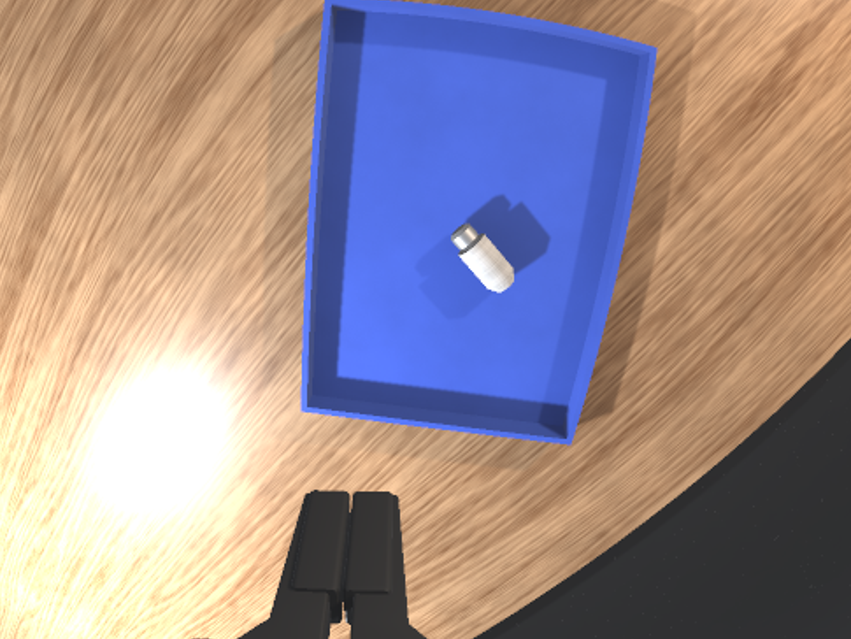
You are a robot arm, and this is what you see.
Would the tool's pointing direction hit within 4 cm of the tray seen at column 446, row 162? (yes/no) No.
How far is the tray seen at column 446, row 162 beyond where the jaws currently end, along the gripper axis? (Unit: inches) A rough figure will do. 12 in.
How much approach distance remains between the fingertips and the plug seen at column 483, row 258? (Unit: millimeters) 265 mm.
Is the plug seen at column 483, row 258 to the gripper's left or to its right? Right.
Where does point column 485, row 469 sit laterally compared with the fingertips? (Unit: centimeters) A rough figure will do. Right 9 cm.
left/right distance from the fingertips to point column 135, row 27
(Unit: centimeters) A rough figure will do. Left 19 cm.
